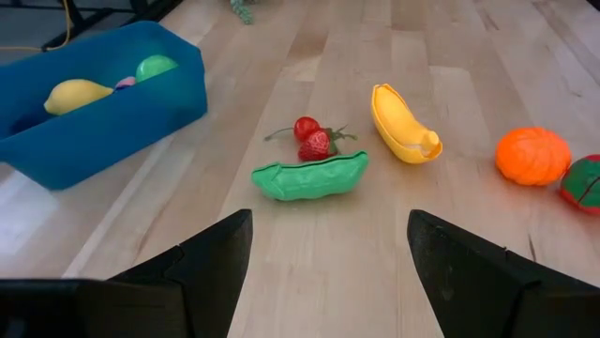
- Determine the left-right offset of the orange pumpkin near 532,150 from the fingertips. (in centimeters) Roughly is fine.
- Right by 17 cm
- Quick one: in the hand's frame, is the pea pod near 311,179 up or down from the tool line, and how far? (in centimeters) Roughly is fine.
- Down by 3 cm
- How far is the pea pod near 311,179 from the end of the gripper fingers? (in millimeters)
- 122 mm
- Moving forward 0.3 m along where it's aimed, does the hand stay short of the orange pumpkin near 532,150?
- No
